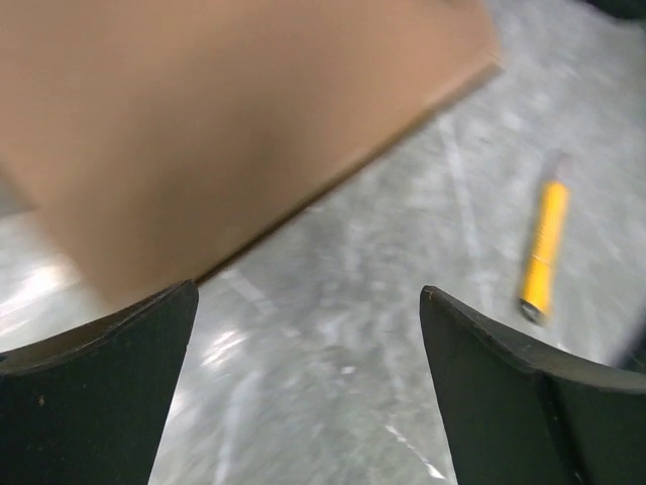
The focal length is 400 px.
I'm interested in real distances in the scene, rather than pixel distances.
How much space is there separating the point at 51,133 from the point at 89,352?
170mm

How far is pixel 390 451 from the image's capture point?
31.7 cm

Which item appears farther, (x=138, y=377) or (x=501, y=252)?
(x=501, y=252)

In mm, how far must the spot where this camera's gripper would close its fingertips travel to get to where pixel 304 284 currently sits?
121

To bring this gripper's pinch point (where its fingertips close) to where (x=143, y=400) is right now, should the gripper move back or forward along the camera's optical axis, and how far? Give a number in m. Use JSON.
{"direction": "back", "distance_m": 0.042}

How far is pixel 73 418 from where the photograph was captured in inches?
3.05

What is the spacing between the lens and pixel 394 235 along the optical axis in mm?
295

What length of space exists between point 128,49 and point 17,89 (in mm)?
57

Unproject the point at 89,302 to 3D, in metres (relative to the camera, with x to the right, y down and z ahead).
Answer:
(-0.129, 0.032, 0.217)

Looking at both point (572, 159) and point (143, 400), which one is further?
point (572, 159)

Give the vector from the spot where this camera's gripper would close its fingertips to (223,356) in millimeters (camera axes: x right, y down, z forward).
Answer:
(-57, 53, 103)

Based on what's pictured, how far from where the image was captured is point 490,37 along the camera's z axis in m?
0.232

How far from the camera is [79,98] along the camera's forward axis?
0.204 m

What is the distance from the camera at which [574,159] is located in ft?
1.212

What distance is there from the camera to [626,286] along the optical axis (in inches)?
16.85

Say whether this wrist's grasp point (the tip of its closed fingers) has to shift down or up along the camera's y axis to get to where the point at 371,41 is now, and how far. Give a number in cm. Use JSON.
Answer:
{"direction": "up", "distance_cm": 12.3}

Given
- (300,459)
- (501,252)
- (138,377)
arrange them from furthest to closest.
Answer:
(501,252)
(300,459)
(138,377)

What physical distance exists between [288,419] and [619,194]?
15.59 inches

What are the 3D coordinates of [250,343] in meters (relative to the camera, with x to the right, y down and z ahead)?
(-0.046, 0.064, 0.259)

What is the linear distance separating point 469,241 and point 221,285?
0.204 metres

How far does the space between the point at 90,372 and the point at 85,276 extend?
15.5cm

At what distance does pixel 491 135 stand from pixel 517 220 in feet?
0.260

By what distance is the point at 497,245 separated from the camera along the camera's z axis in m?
0.340

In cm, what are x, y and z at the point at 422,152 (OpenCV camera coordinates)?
(7.6, -7.0, 29.7)

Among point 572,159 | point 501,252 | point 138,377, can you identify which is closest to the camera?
point 138,377

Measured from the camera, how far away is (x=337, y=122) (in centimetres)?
20.2

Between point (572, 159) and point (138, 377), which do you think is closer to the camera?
point (138, 377)
